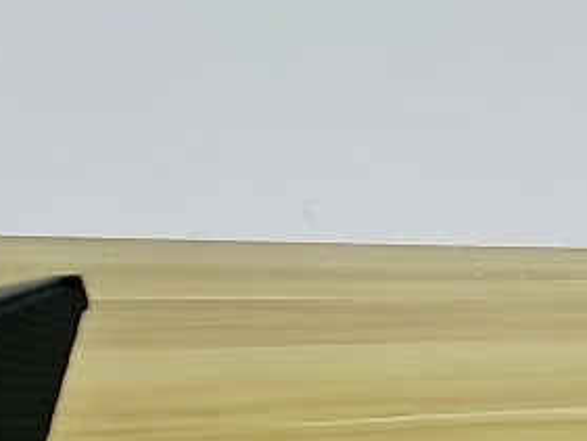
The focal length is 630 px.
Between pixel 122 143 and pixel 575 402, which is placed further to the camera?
pixel 122 143

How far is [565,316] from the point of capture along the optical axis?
1.795ft

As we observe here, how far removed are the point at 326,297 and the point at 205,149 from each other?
0.190 metres

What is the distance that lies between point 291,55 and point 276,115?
58mm

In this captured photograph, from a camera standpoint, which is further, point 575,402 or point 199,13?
point 199,13

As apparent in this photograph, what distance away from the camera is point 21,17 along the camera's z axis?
0.560 meters

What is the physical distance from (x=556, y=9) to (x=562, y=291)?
283mm

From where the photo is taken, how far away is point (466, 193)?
2.262 feet

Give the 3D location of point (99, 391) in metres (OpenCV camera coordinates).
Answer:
(-0.109, 0.096, 0.350)

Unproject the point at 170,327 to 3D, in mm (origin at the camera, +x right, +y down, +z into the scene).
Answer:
(-92, 80, 468)

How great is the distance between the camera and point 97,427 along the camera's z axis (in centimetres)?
31.6

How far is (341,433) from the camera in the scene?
321 mm

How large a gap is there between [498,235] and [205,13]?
15.37 inches

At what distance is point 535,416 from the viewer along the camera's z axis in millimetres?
350

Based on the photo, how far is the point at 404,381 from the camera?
0.386 m

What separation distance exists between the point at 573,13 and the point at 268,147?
13.22 inches

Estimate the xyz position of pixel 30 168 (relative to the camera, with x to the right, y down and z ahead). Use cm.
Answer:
(-24.3, -4.8, 59.2)

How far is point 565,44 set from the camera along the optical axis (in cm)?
65.7

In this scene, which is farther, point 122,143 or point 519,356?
point 122,143

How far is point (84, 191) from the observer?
607 millimetres

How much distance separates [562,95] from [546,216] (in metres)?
0.132
